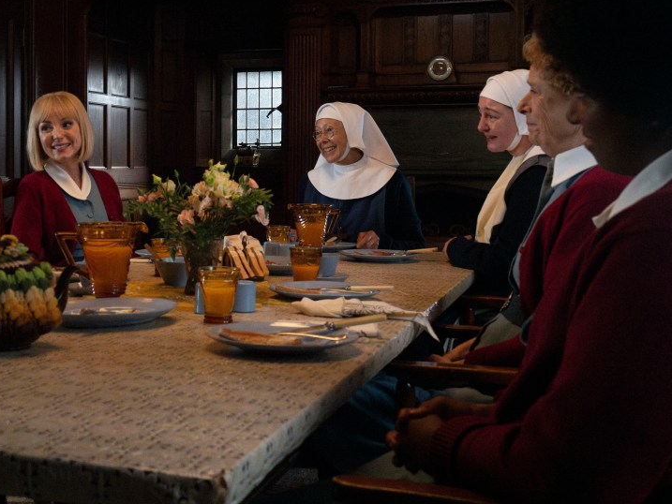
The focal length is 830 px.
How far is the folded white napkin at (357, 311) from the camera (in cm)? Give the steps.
Opposite edges: (293, 303), (433, 330)
Actual size ≈ 29.6 cm
Size in the image = sqrt((433 - 293)^2 + (330 - 303)^2) = 143 px
Distance = focal length * actual size / size in the image = 830 * 29.6 / 143 = 171.8 cm
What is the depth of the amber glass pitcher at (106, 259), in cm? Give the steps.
Opposite edges: (58, 232), (144, 232)
Actual size ≈ 19.3 cm
Size in the image = 144 - 58 = 86 px
Distance = focal length * actual size / size in the image = 830 * 19.3 / 86 = 186.3 cm
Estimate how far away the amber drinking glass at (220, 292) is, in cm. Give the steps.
Opposite edges: (218, 266), (218, 324)
Actual size ≈ 11.3 cm
Size in the image = 324 - 266 = 58 px
Distance = focal length * actual size / size in the image = 830 * 11.3 / 58 = 161.7 cm
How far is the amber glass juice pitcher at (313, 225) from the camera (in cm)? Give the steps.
Opposite edges: (290, 212), (339, 212)
Actual size ≈ 14.9 cm
Size in the image = 339 - 290 = 49 px
Distance = focal length * actual size / size in the image = 830 * 14.9 / 49 = 252.4 cm
